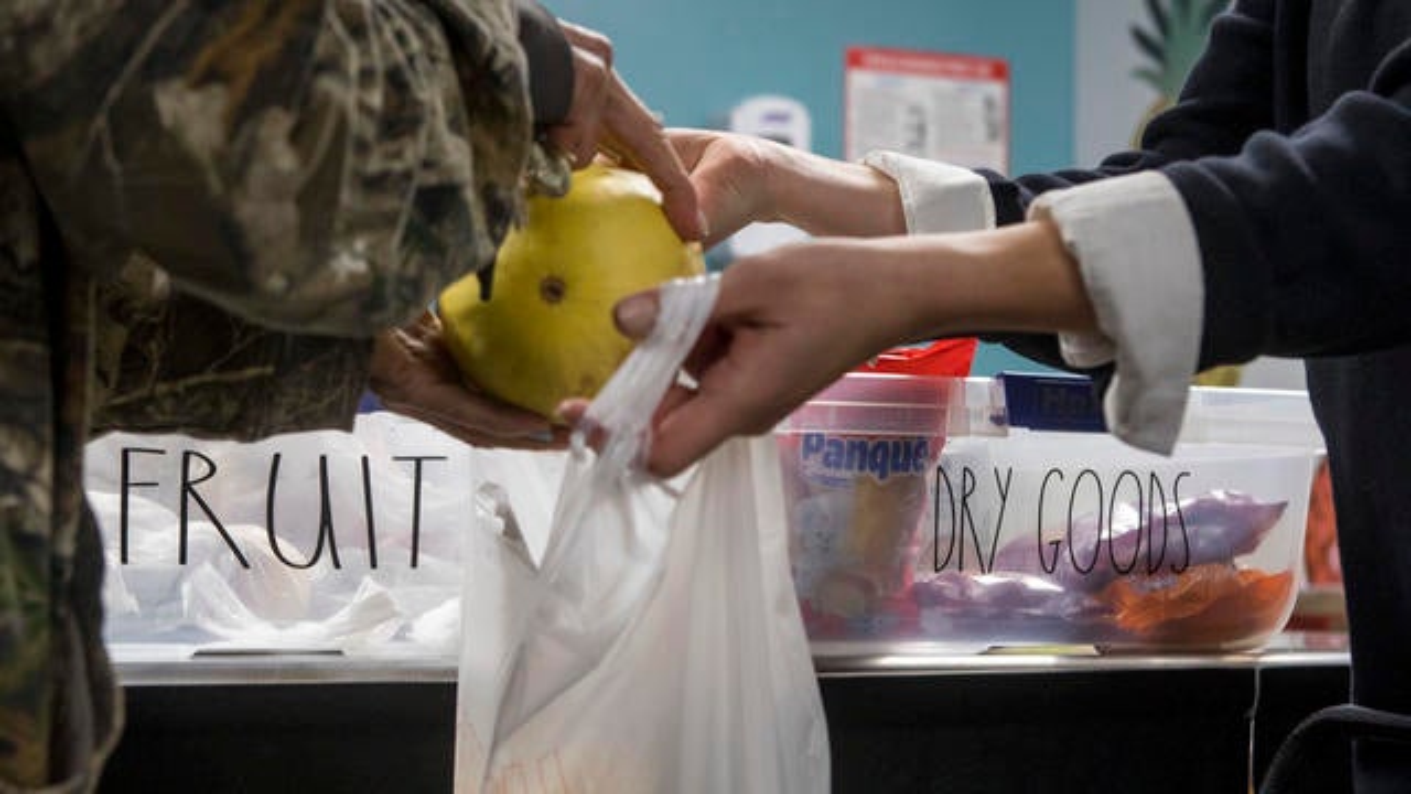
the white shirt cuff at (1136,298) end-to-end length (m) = 0.15
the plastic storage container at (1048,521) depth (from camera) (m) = 1.73
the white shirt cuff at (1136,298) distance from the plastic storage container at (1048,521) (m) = 0.49
